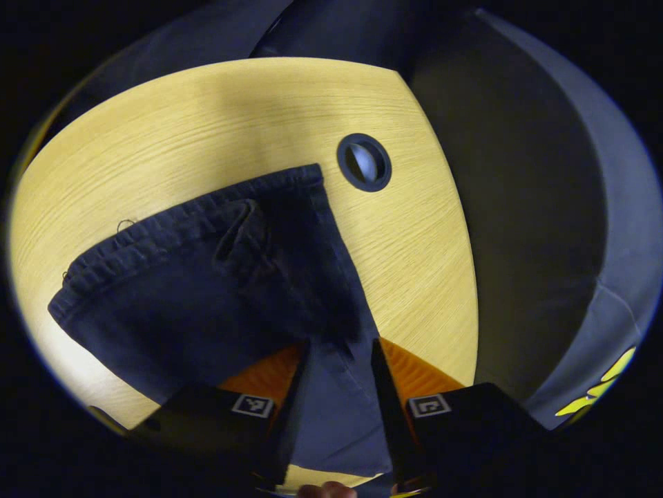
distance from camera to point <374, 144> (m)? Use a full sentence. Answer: Looking through the camera, point <374, 144> is about 0.201 m away.
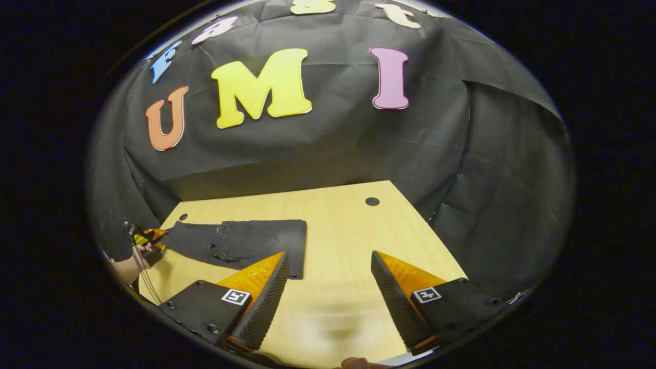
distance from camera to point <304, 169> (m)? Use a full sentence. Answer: Looking through the camera, point <304, 169> is about 0.640 m away.
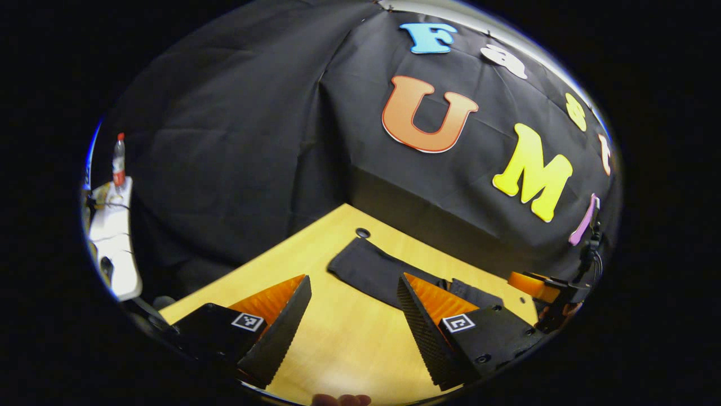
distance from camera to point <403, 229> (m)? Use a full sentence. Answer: Looking through the camera, point <403, 229> is about 0.675 m away.
